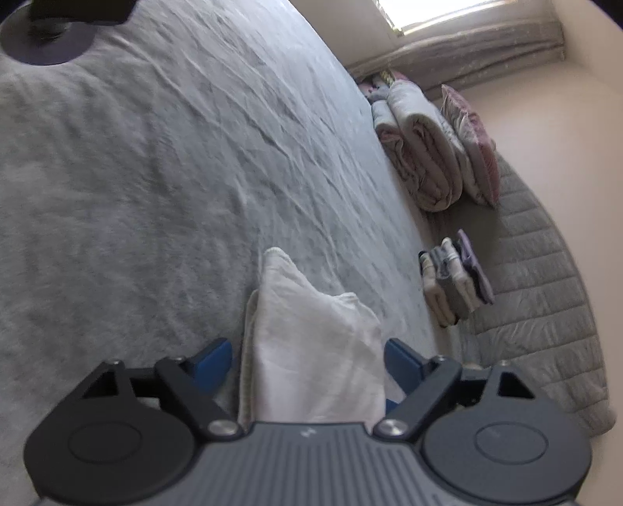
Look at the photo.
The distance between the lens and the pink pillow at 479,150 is 102.7 centimetres.
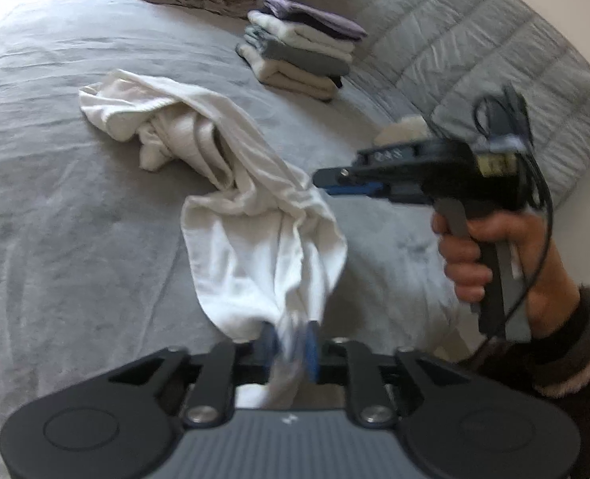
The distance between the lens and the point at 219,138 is 22.9 centimetres.
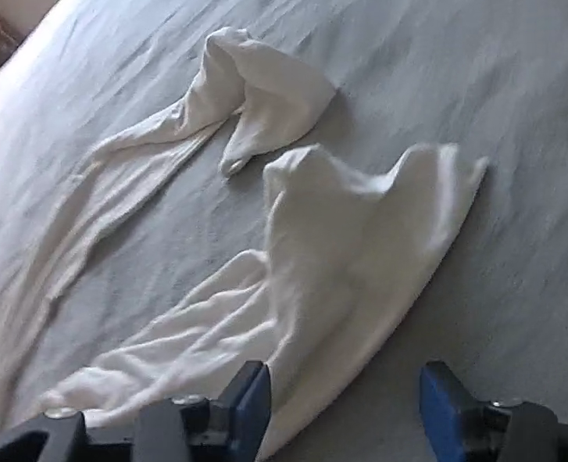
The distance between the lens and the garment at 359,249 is 17.1 centimetres.
